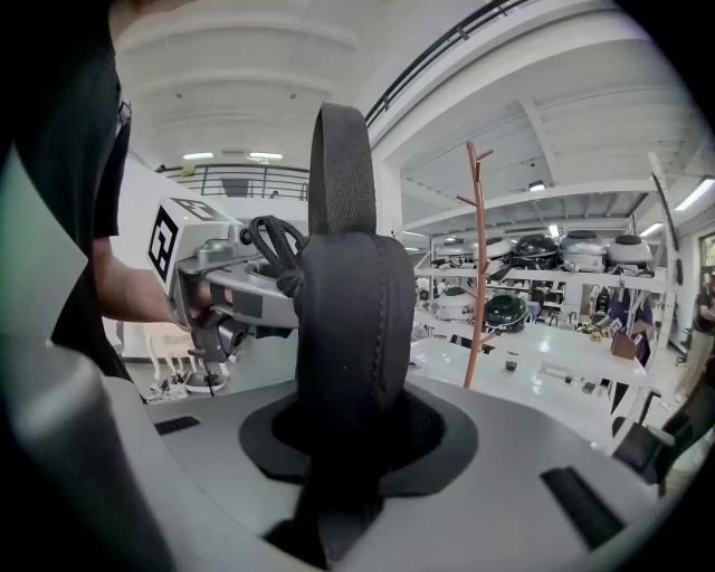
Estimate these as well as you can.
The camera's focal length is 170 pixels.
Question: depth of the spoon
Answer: I can't find the spoon in this picture.

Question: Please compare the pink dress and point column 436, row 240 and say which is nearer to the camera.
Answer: I can't find the pink dress in this picture.

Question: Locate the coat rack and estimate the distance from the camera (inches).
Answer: column 482, row 257, 24.8 in

